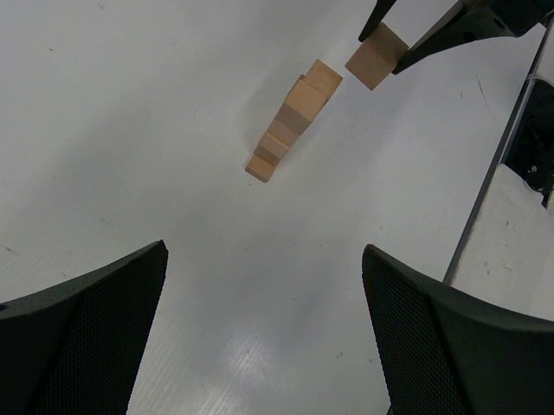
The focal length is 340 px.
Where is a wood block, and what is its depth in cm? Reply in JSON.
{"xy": [377, 55], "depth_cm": 24.5}
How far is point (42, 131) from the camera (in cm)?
35.6
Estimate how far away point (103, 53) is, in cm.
39.3
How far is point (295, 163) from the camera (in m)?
0.427
